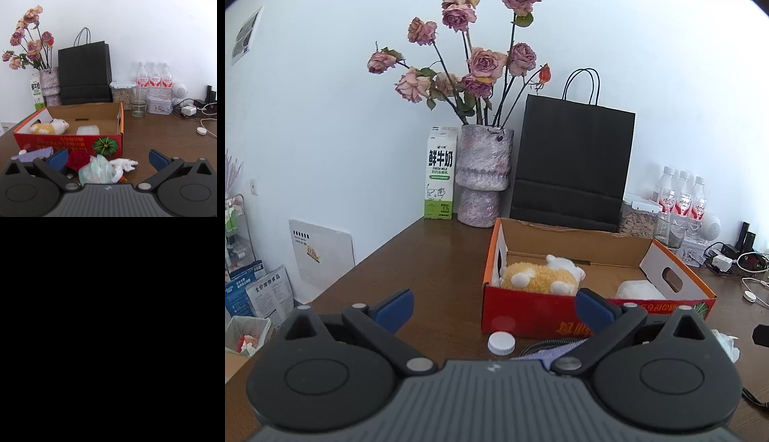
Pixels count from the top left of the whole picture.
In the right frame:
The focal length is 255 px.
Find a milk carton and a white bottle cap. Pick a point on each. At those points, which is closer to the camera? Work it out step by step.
Milk carton: at (442, 173), depth ~ 60.1 cm
White bottle cap: at (501, 343), depth ~ 25.5 cm
Comparison: 25.5 < 60.1
Closer: white bottle cap
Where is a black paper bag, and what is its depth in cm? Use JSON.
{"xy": [572, 166], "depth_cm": 53.2}
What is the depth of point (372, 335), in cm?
7.0
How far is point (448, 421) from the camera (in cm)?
3.9
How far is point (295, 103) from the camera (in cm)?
70.6
